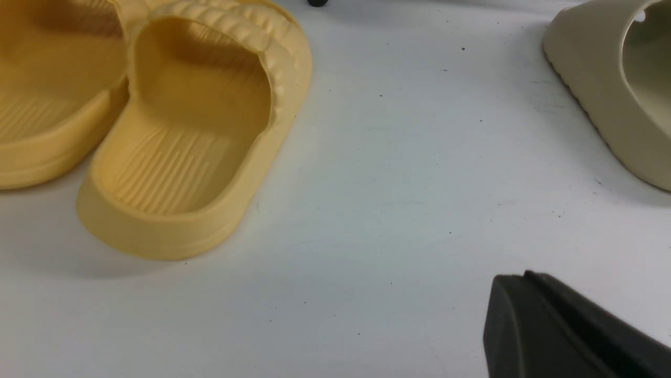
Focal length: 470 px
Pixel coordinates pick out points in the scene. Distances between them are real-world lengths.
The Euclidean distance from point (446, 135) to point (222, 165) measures 16.1 cm.
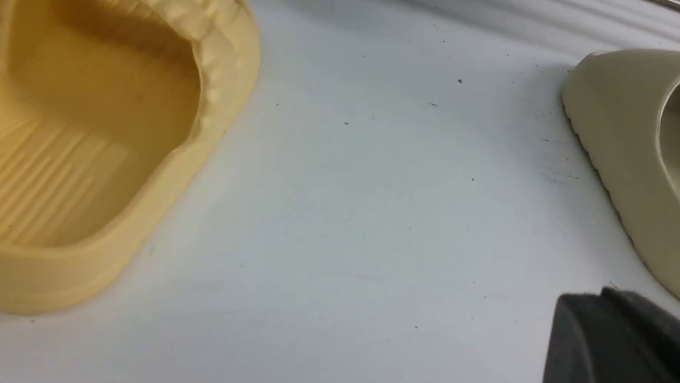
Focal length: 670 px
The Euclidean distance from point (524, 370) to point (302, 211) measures 11.9 cm.
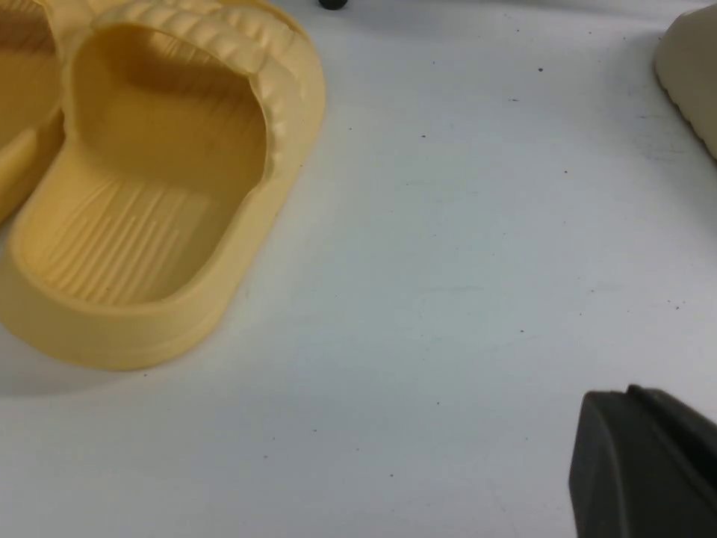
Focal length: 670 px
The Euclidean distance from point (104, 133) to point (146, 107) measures 3.1 cm.
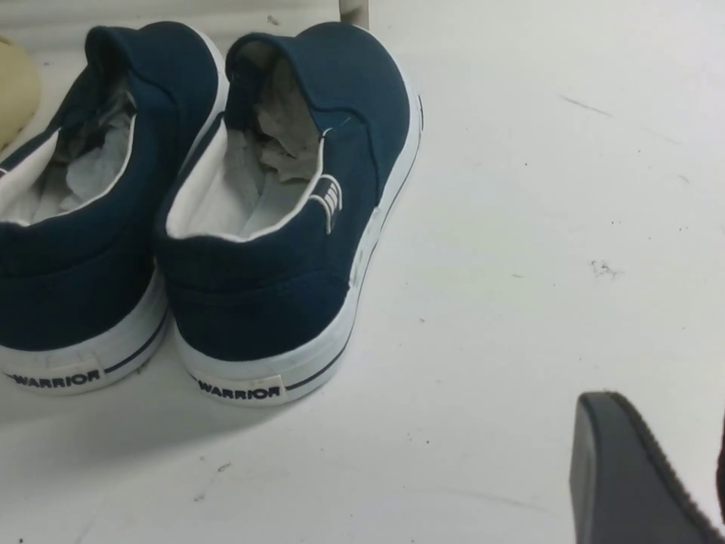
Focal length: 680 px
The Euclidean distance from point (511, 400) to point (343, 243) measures 9.4 cm.
